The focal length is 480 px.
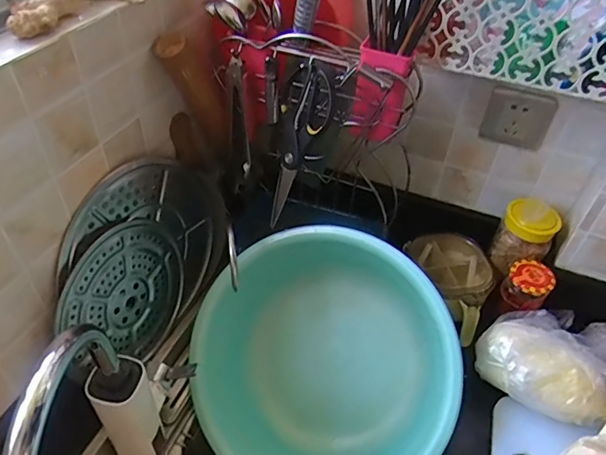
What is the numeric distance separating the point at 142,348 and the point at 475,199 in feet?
1.955

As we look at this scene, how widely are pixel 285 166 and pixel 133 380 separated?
32.3 centimetres

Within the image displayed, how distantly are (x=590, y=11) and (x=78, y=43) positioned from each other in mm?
537

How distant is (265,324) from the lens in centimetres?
74.0

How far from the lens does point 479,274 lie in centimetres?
81.1

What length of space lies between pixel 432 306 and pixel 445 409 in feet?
0.451

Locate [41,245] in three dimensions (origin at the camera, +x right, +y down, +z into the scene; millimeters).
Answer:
(-291, 20, 540)

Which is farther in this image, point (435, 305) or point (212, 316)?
point (212, 316)

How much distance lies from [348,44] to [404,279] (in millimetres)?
322

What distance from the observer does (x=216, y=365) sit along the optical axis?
0.724 metres

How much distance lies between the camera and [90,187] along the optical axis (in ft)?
1.889

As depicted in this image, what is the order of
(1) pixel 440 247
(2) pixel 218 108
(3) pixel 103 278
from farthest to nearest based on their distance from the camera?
1. (1) pixel 440 247
2. (2) pixel 218 108
3. (3) pixel 103 278

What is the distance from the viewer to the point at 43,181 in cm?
51.4

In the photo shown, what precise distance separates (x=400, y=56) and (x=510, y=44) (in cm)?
13.1

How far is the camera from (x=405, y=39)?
574mm

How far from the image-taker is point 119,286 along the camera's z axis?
0.646m

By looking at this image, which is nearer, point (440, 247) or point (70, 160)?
point (70, 160)

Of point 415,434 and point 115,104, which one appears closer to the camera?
point 115,104

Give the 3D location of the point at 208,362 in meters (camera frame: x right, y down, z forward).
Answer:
(-0.140, 0.200, 0.722)

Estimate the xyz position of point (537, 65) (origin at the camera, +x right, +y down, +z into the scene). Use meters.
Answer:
(0.272, -0.188, 0.564)

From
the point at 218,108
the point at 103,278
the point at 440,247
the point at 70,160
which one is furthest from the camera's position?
the point at 440,247

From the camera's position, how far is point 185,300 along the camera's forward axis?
2.534ft

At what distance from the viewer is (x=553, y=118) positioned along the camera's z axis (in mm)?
674
